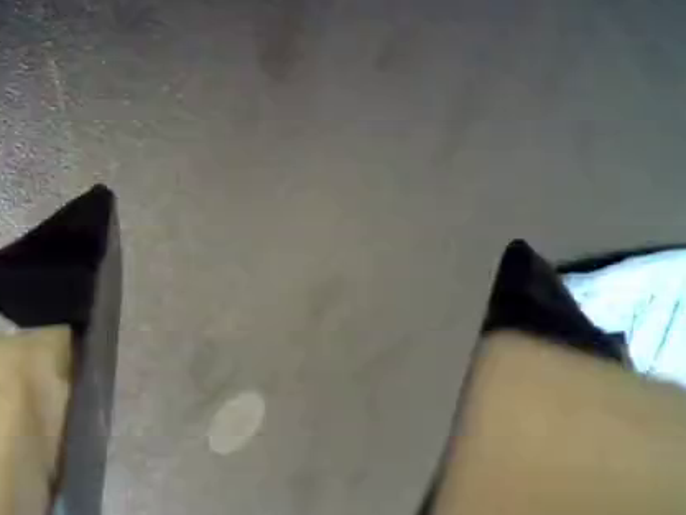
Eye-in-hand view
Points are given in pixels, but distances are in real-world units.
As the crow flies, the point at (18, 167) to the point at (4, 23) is 17 mm.
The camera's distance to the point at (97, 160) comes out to 106 mm.
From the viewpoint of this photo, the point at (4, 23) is 92 mm away.
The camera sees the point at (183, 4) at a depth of 105 mm.
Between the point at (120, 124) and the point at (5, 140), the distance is 15 mm.
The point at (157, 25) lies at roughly 104 mm from the camera.
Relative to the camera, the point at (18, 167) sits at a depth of 100 mm.
